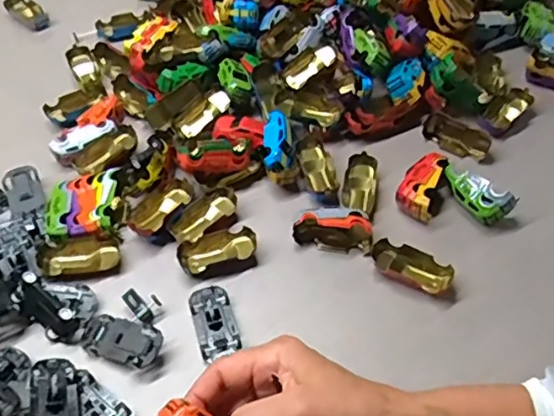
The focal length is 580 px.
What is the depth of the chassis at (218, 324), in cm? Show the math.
Endpoints: (204, 287), (225, 355)
Actual size ≈ 5.4 cm
Size in the image = √((225 - 204)² + (355 - 287)²) = 71 px
Distance = focal length · actual size / size in the image = 580 · 5.4 / 71 = 44.1 cm
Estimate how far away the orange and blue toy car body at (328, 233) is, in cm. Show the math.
Endpoints: (294, 223), (372, 235)
Actual size ≈ 6.6 cm
Size in the image = √((372 - 294)² + (235 - 223)²) = 79 px
Distance = focal length · actual size / size in the image = 580 · 6.6 / 79 = 48.5 cm
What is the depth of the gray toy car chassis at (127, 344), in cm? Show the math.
Endpoints: (84, 331), (159, 351)
Actual size ≈ 5.8 cm
Size in the image = √((159 - 84)² + (351 - 331)²) = 78 px
Distance = focal length · actual size / size in the image = 580 · 5.8 / 78 = 43.1 cm
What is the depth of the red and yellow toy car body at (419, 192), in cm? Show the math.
Endpoints: (441, 154), (410, 217)
Actual size ≈ 6.2 cm
Size in the image = √((441 - 410)² + (217 - 154)²) = 70 px
Distance = focal length · actual size / size in the image = 580 · 6.2 / 70 = 51.4 cm
